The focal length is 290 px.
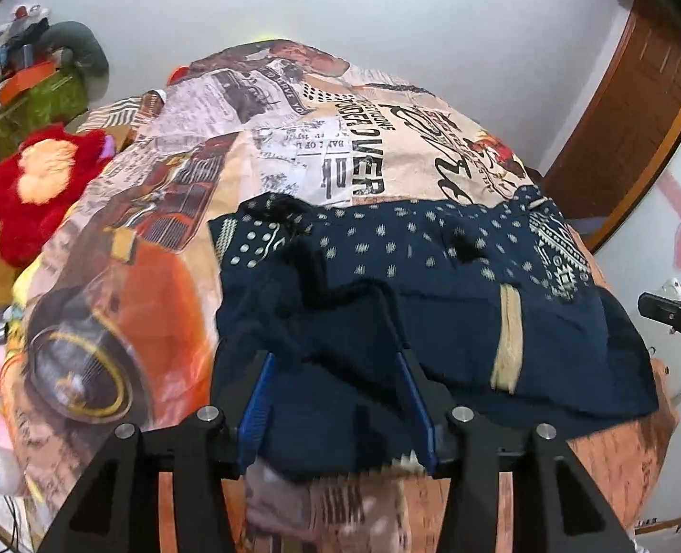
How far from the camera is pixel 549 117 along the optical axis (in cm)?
151.8

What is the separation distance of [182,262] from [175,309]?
5.2 centimetres

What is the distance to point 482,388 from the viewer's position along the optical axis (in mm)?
139

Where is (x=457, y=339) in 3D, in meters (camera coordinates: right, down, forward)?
(0.067, 0.036, 0.157)

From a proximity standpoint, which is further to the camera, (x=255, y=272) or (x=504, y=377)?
(x=255, y=272)

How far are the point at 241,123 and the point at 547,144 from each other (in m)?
2.364

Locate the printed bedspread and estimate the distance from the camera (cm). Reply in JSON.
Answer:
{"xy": [316, 134], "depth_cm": 36.9}

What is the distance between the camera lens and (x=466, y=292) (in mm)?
175

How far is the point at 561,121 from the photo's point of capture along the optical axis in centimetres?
153.2

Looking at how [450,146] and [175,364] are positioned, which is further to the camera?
[450,146]

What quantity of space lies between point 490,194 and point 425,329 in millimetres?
344

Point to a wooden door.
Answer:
[631,119]

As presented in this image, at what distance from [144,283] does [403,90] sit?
27.29 inches

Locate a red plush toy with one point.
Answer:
(35, 186)

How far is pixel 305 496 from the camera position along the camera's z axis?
170mm

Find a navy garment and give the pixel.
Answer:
(431, 272)

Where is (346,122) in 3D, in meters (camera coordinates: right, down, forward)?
(0.009, -0.233, 0.403)

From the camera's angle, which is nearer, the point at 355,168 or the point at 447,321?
the point at 447,321

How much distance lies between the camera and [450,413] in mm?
74

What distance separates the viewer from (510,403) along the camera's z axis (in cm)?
13.4

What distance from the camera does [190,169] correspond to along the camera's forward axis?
32.8 centimetres
